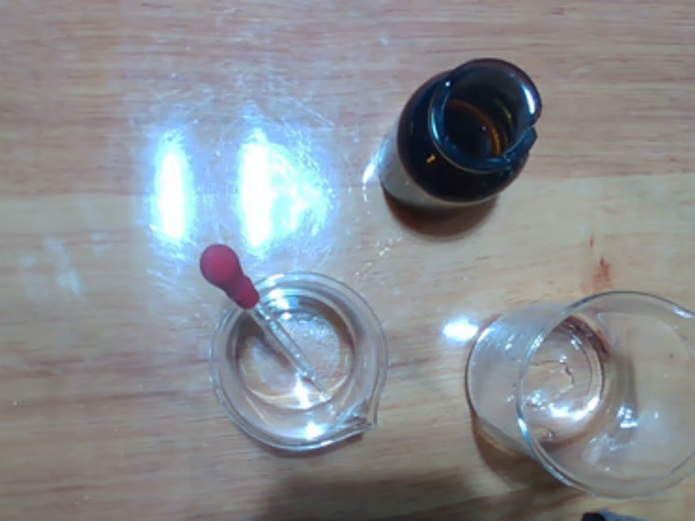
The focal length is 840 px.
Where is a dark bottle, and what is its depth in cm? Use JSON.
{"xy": [460, 142], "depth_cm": 33.0}
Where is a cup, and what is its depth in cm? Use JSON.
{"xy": [596, 372], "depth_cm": 42.1}
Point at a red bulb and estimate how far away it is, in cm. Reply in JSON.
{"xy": [223, 273], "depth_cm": 30.3}
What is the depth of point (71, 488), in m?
0.43
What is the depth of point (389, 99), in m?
0.42
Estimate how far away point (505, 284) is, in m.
0.42
